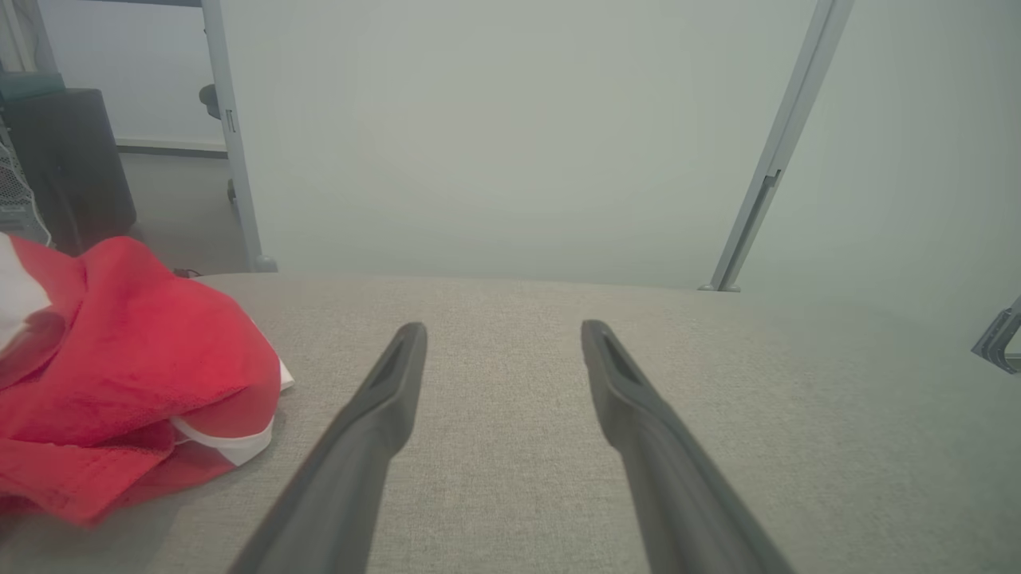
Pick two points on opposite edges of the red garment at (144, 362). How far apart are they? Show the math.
Real size ≈ 15.1 cm
Endpoints: (144, 246), (144, 500)
Size in pixels = 500 − 246 = 254 px
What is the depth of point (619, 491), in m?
0.25
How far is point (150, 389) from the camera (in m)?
0.17
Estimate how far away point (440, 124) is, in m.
0.68
